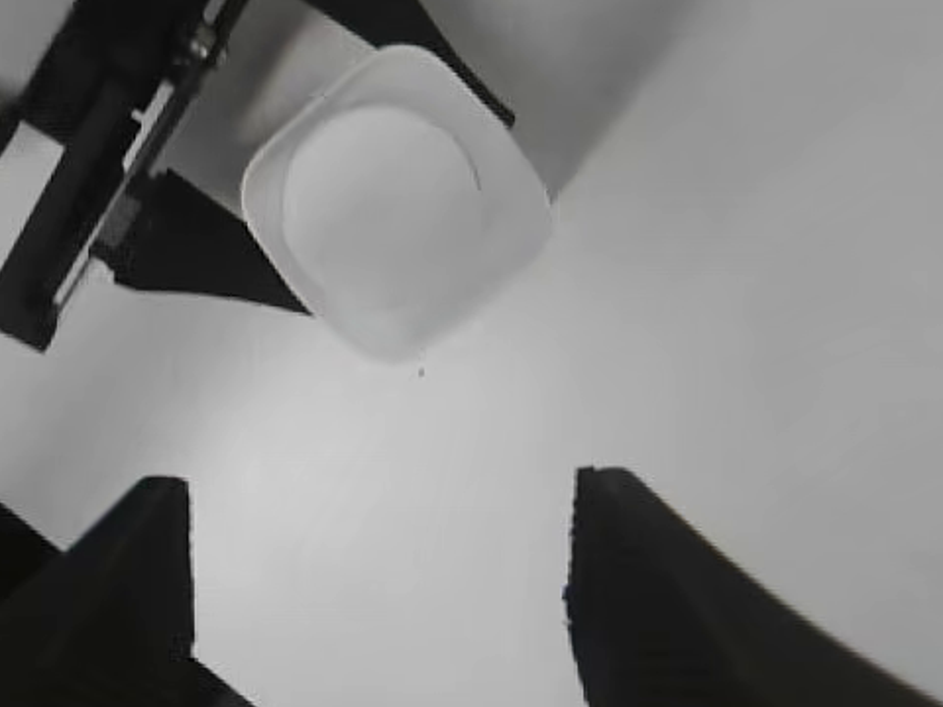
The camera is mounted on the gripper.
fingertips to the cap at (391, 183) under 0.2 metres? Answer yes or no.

Yes

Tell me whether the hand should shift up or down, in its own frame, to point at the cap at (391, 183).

Up

